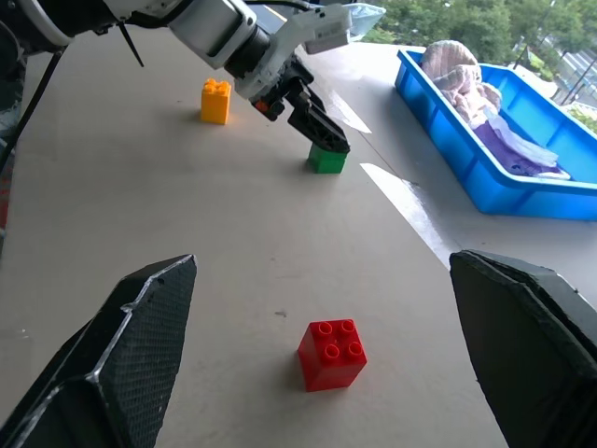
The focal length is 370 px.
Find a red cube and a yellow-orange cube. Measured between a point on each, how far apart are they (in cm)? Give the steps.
Red cube: pixel (333, 353), depth: about 21.6 cm
Yellow-orange cube: pixel (215, 99), depth: about 40.3 cm
Gap in the image plane: about 23.8 cm
Depth gap = 40.3 - 21.6 = 18.7 cm
Total distance = sqrt(gap in the image plane^2 + depth gap^2) = sqrt(23.8^2 + 18.7^2) = 30.3 cm
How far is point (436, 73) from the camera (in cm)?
55.2
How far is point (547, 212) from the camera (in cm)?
41.8
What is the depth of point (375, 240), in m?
0.341
